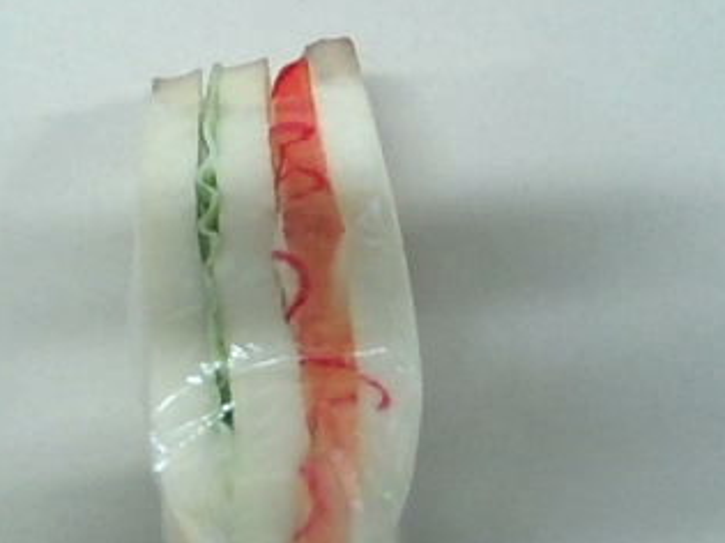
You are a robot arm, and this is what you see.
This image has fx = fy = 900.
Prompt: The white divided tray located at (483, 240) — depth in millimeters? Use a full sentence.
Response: I don't see any white divided tray in this image.

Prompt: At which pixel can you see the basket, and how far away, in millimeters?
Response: I don't see any basket in this image.

